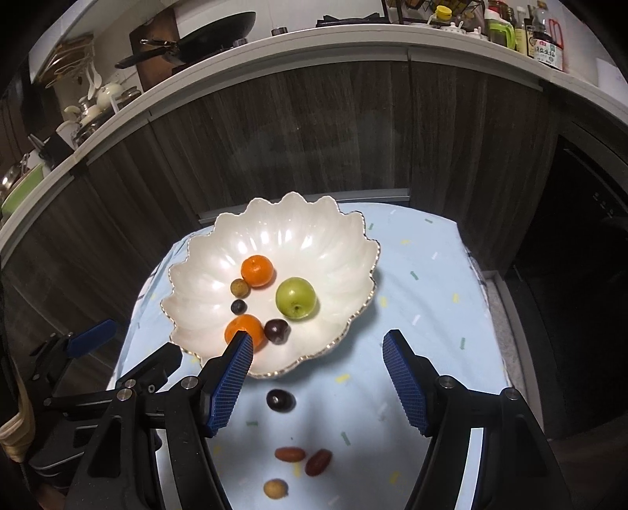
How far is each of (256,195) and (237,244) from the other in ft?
0.824

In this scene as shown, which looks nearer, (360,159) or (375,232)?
(375,232)

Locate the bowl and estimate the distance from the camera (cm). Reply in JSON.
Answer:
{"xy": [220, 243], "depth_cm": 36.6}

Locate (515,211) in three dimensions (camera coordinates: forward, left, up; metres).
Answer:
(0.518, -0.581, 0.174)

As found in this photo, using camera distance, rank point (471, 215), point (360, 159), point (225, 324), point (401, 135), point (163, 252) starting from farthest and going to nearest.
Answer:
point (163, 252), point (471, 215), point (360, 159), point (401, 135), point (225, 324)

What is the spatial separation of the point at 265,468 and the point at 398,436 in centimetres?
13.9

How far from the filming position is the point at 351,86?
0.362m

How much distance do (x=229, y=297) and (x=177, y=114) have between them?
44.0 centimetres

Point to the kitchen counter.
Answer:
[353, 35]

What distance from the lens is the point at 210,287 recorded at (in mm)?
343

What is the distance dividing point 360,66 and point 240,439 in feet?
1.970

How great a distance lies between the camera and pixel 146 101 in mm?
340

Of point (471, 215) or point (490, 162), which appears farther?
point (471, 215)

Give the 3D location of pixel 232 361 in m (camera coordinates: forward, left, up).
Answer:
(0.090, 0.035, -0.037)

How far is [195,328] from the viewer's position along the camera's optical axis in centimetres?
27.8

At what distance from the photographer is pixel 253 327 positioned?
0.848ft

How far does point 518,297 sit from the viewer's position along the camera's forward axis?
598 millimetres

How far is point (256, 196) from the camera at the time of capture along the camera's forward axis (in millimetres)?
580

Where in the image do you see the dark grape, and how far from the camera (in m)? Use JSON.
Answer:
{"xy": [280, 401], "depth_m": 0.218}

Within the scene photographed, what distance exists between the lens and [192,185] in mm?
551
